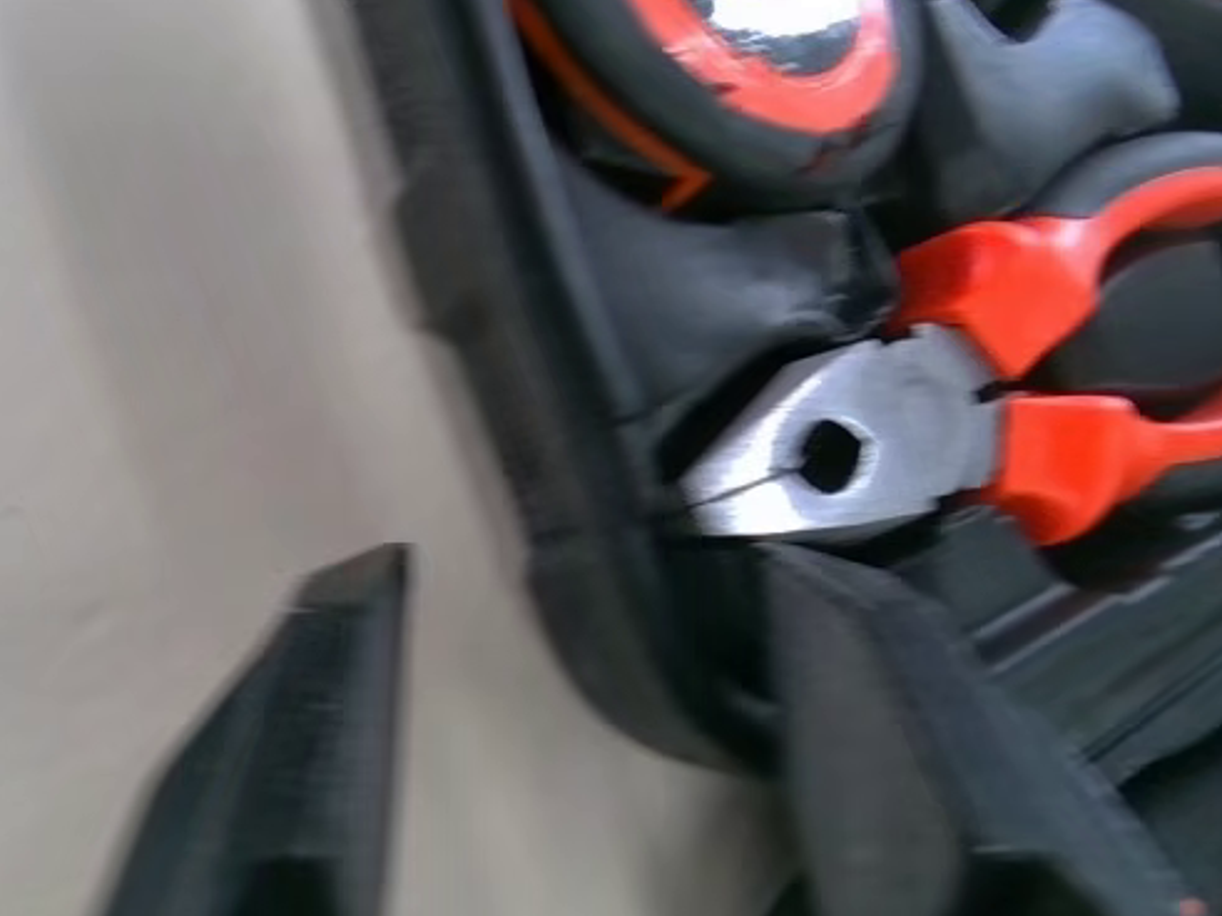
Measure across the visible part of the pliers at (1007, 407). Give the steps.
Real span: about 4.1 cm
Endpoints: (960, 227), (1043, 542)
Span in the image = sqrt((1043 - 960)^2 + (542 - 227)^2) = 326 px
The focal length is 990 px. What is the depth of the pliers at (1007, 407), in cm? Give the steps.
Distance = focal length * real span / span in the image = 990 * 4.1 / 326 = 12.5 cm
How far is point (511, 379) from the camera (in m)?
0.10
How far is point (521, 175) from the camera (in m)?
0.10
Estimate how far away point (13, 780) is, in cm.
9.0
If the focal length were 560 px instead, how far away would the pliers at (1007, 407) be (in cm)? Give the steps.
Distance = focal length * real span / span in the image = 560 * 4.1 / 326 = 7.0 cm
